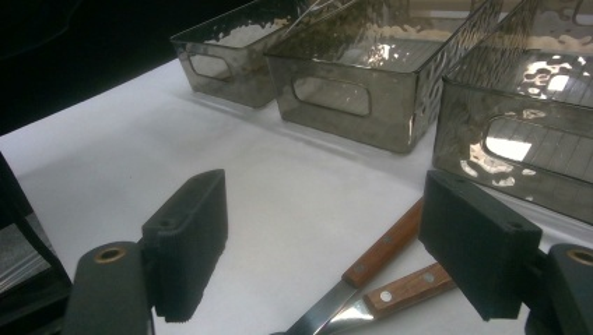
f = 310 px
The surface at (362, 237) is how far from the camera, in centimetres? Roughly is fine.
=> Approx. 21 centimetres.
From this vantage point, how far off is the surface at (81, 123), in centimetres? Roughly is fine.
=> Approx. 43 centimetres.
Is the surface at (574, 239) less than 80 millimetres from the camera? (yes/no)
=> No.
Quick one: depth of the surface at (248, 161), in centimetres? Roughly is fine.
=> Approx. 30 centimetres.
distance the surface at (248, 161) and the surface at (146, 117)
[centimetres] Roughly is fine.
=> Approx. 20 centimetres.
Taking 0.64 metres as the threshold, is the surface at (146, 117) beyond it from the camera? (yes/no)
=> No.
